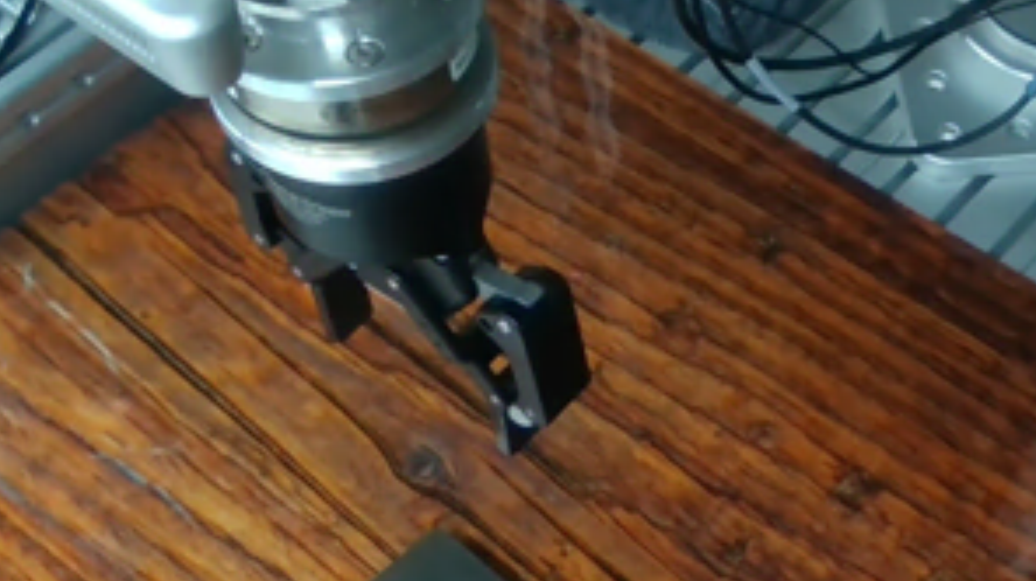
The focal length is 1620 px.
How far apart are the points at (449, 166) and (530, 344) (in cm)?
6.7
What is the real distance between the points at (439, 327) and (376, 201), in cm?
6.9
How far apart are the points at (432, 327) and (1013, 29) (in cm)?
56.0
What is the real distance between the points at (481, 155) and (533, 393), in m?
0.08
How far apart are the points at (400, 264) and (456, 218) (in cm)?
3.8
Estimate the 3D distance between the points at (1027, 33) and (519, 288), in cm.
56.0
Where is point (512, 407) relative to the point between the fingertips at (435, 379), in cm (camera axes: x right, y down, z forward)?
3.7, 1.5, -4.7
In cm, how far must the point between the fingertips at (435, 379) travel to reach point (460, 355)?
7.8
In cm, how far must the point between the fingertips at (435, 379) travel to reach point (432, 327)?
8.0
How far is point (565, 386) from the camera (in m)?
0.58
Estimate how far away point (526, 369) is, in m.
0.56
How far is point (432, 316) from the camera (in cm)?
56.5
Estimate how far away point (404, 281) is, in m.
0.56
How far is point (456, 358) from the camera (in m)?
0.57
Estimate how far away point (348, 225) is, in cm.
51.5
